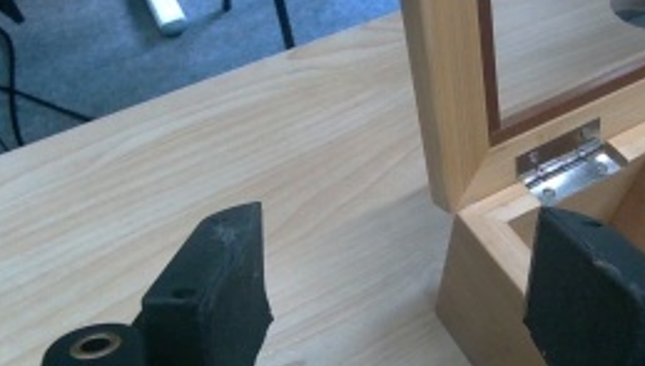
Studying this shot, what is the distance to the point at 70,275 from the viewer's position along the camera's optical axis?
26.2 cm

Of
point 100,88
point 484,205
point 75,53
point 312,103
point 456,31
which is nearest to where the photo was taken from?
point 456,31

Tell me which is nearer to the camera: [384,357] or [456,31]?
[456,31]

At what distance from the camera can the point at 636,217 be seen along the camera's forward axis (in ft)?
0.681

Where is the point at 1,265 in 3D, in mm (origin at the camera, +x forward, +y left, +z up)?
(269, 157, -41)

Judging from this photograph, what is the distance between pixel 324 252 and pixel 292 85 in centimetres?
12.4

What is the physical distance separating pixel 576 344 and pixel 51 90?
142.3cm

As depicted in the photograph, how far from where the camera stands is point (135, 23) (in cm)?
146.2

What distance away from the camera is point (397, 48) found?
35.5cm

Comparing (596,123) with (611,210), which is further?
(611,210)

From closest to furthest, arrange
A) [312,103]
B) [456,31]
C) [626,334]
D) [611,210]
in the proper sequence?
[626,334], [456,31], [611,210], [312,103]

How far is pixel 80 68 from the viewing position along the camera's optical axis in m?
1.360

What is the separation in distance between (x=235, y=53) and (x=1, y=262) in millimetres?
1140

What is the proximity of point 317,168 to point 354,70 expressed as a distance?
0.082 m

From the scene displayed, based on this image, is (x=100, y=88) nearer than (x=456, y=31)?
No

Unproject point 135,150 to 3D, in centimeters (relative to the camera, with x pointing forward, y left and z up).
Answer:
(31.3, 10.5, 1.8)

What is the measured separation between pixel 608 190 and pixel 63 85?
4.447 ft

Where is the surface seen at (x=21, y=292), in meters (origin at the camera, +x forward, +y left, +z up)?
(0.257, 0.142, -0.052)

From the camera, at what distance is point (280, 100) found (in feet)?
1.088

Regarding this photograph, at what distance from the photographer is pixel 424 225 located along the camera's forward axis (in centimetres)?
26.5

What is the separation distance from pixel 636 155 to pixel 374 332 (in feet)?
0.407

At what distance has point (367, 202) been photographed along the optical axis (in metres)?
0.277

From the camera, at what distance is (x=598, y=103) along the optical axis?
7.42 inches
